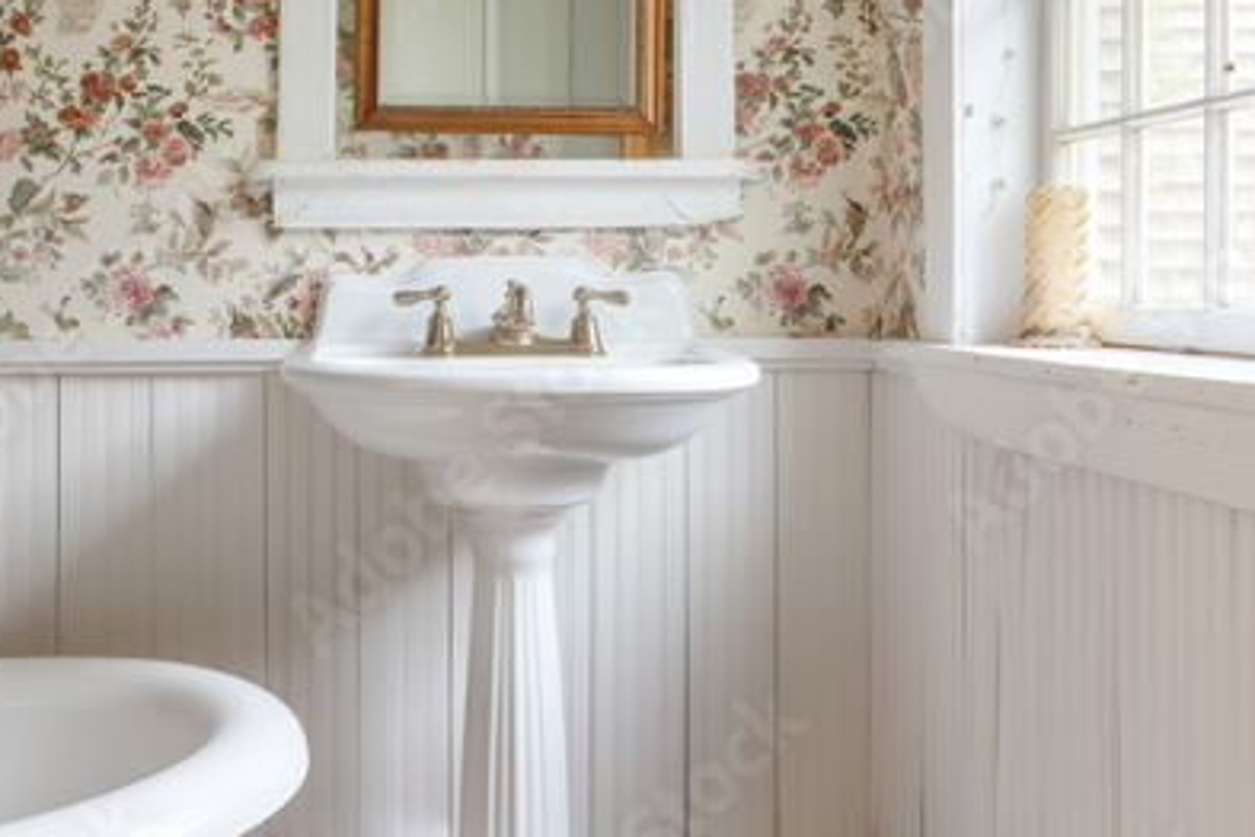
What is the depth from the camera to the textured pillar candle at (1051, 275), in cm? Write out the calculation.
Opposite edges: (1055, 185), (1055, 346)
Actual size across the view ≈ 20.0 cm
Size in the image = 346 − 185 = 161 px
Focal length ≈ 1190 px
Depth = focal length × actual size / size in the image = 1190 × 20.0 / 161 = 147.8 cm
